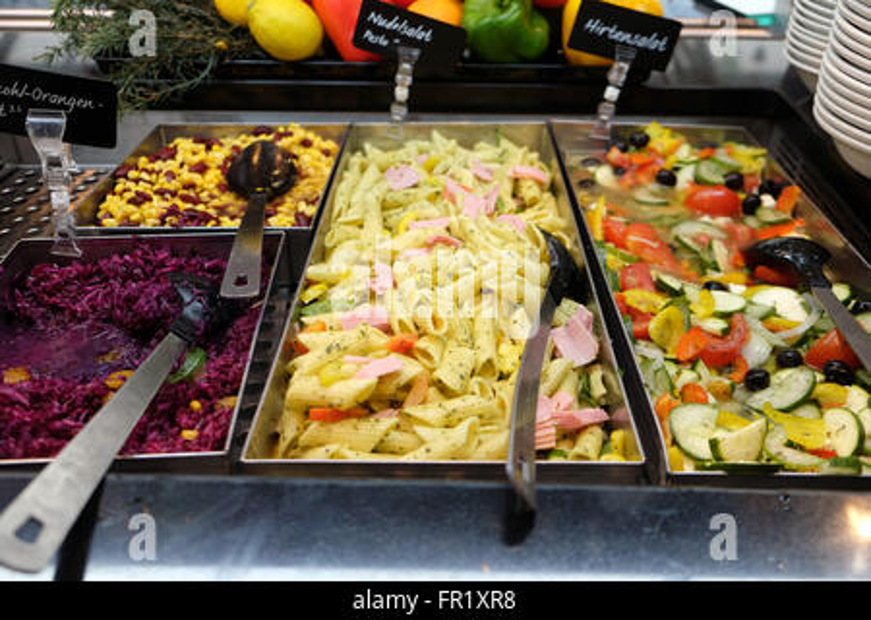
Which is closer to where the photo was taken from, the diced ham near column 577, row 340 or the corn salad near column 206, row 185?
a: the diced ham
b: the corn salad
a

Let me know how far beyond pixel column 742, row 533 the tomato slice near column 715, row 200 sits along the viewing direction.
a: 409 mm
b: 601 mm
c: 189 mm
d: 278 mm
b

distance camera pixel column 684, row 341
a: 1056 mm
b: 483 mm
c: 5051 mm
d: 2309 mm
a

